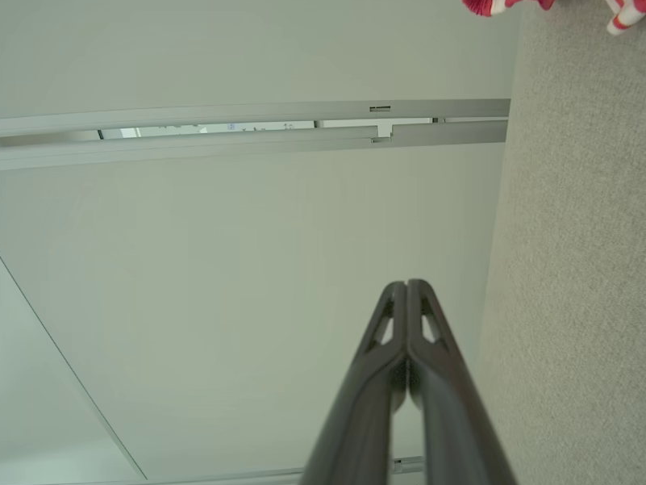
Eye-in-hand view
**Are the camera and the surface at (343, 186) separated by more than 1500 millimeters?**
no

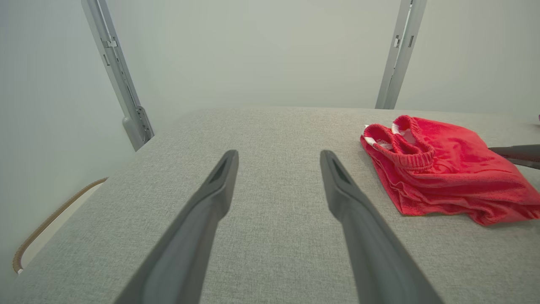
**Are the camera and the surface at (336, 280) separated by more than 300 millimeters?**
no

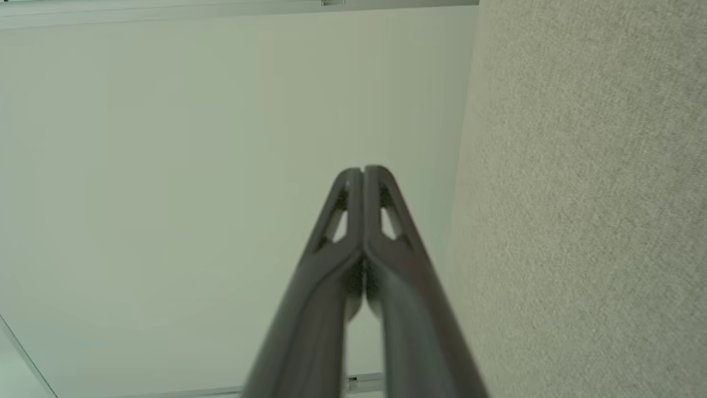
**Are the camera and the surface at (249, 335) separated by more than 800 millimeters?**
yes

